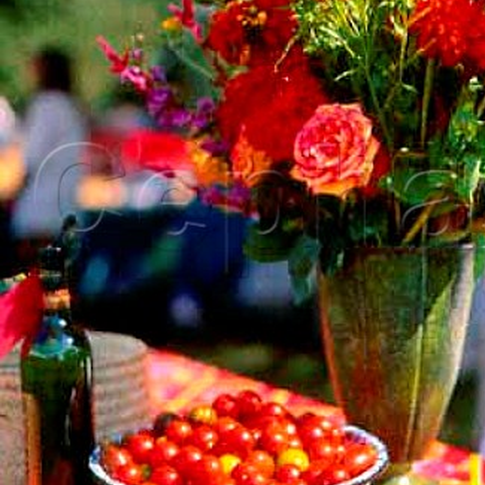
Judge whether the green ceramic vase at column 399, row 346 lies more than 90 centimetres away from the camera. yes
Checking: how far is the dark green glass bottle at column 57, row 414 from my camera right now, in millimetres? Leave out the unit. 1717
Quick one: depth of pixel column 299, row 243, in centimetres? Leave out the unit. 182.3
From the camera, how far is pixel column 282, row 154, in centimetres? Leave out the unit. 178.1
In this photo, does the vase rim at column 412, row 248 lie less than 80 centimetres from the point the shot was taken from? no
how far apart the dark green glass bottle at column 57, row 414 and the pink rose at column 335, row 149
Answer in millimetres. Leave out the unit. 346
